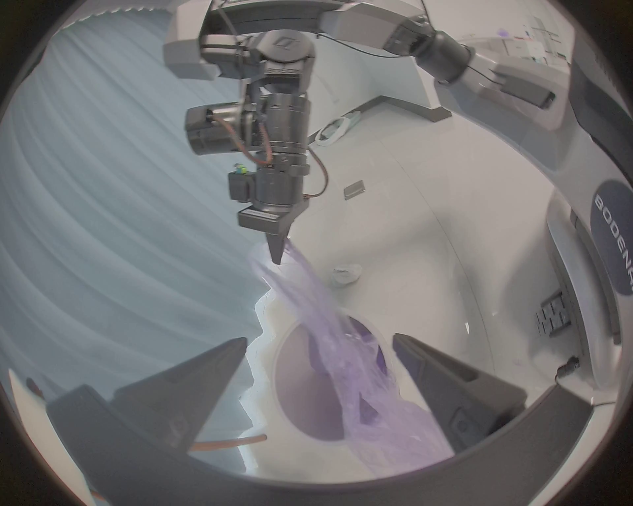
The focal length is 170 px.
What's the z-distance of point column 393, row 126 from the camera? Measure in centimeters. Tell me briefly. 97.0 centimeters or so.
How far does point column 299, row 379 sit from point column 393, row 126? Measure in centimeters. Answer in a sentence. My estimate is 146.5 centimeters.
Where along the depth axis is point column 299, row 379, counting from the camera? Measure in centimeters. Answer in a sentence. That's 31.3 centimeters.
What is the depth value of point column 470, row 228? Measure in centimeters. Answer in a sentence. The depth is 40.1 centimeters.
Given point column 438, row 295 and point column 386, row 249, return the one farther from the camera. Answer in a sentence. Point column 386, row 249 is the more distant one.
